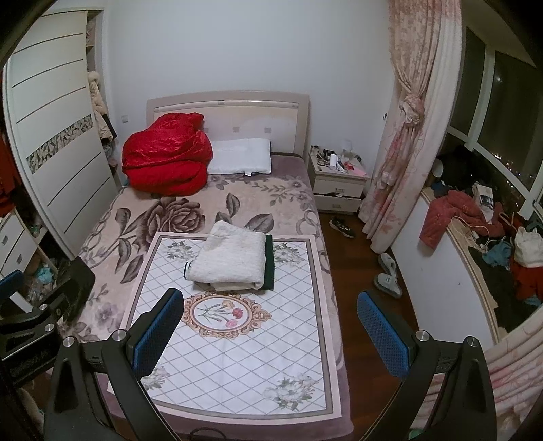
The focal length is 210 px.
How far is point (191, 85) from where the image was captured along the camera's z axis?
1.474 metres

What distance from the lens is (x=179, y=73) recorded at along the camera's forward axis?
1.368 meters

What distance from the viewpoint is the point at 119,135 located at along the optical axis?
156.8 cm

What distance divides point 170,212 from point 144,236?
262 mm

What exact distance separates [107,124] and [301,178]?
1.932 m

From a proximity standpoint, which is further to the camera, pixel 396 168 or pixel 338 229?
pixel 338 229

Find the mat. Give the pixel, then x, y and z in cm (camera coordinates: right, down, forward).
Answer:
(238, 343), at (-14.2, 47.7, 78.4)

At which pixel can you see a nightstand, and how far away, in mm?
[339,183], 1868 mm

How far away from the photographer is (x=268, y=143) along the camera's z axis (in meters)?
1.821

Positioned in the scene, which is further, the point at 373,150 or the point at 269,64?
the point at 373,150

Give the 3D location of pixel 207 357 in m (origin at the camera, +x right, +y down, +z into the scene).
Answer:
(-0.266, 0.528, 0.720)

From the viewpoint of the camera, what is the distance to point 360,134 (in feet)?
5.983

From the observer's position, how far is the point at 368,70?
4.331ft

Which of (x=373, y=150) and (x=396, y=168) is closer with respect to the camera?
(x=396, y=168)

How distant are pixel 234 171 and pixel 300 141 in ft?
2.341

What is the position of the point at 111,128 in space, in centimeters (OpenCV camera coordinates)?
(-154.9, -99.4, 138.7)

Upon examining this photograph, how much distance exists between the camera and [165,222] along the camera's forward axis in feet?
4.120

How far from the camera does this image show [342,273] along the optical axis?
1.633 meters

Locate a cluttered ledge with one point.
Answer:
(482, 237)

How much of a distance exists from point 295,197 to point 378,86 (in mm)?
1398
